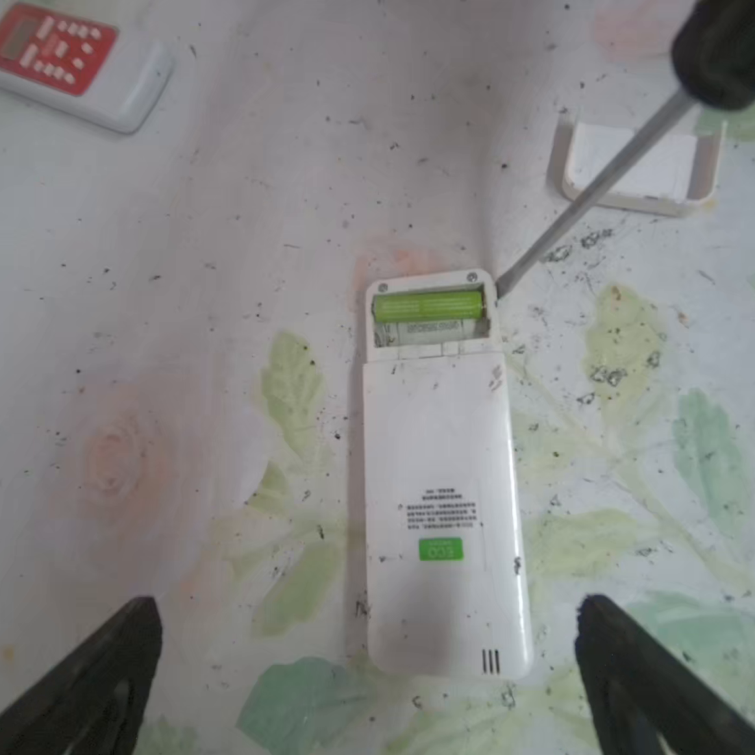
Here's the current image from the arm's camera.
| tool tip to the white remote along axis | 6 cm |
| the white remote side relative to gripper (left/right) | right |
